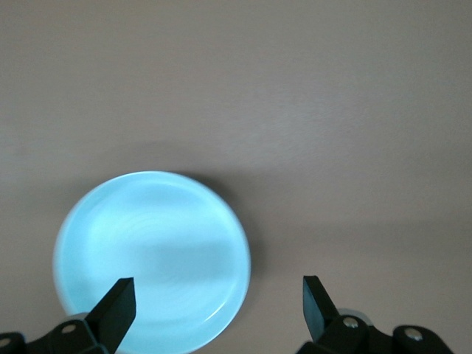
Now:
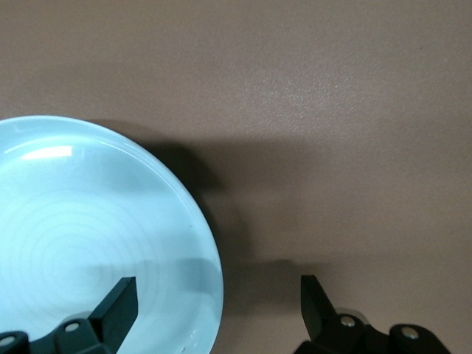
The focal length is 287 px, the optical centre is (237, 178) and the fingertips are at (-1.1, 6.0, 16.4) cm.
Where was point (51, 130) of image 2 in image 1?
[136, 180]
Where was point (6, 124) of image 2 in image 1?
[111, 182]
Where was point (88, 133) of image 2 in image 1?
[159, 178]
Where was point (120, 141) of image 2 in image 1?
[181, 182]
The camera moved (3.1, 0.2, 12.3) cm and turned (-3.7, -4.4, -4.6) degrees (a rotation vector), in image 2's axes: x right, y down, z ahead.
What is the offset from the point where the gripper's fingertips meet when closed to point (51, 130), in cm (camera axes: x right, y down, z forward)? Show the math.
Match in image 1: (136, 180)
Lens distortion: small
Corrected for the turn = (136, 180) rotated by (3.7, 4.4, 4.6) degrees = (161, 155)
Disparity in x = 161 - 51 = 110 px
Pixels from centre = 161 - 237 = -76 px
Depth = (focal length * move right - pixels from centre * move ahead) / disparity = (287 * 3.1 - (-76) * 12.3) / 110 = (889.7 - (-934.8)) / 110 = 1824.5 / 110 = 16.6 cm
Right of the camera ~ -11.0 cm
Down from the camera ~ -2.8 cm
Offset = (right, down, depth) - fingertips = (-11.0, -2.8, 16.6) - (-1.1, 6.0, 16.4) = (-9.9, -8.8, 0.2) cm
If I closed now, would that point be between the fingertips? no
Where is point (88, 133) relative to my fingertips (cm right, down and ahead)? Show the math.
Match in image 1: (159, 178)
Lens distortion: small
Corrected for the turn = (159, 178) rotated by (3.7, 4.4, 4.6) degrees = (183, 154)
Disparity in x = 183 - 88 = 95 px
Pixels from centre = 183 - 237 = -54 px
Depth = (focal length * move right - pixels from centre * move ahead) / disparity = (287 * 3.1 - (-54) * 12.3) / 95 = (889.7 - (-664.2)) / 95 = 1553.9 / 95 = 16.4 cm
Right of the camera = (x - centre x) * depth / focal length = (88 - 237) * 16.4 / 287 = -8.5 cm
Down from the camera = (y - centre y) * depth / focal length = (133 - 178) * 16.4 / 287 = -2.6 cm
Offset = (right, down, depth) - fingertips = (-8.5, -2.6, 16.4) - (-1.1, 6.0, 16.4) = (-7.4, -8.6, 0.0) cm
If I closed now, would that point be between the fingertips? no
